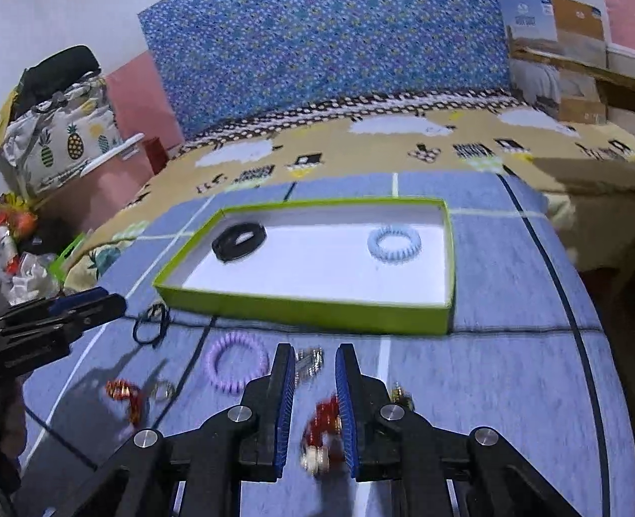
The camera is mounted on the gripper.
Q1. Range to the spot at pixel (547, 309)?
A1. The depth is 19.7 centimetres.

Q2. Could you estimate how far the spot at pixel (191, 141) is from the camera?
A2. The spot at pixel (191, 141) sits about 140.6 centimetres away.

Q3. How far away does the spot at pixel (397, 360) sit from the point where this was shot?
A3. Depth: 20.2 centimetres.

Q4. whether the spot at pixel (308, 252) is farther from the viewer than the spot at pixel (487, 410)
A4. yes

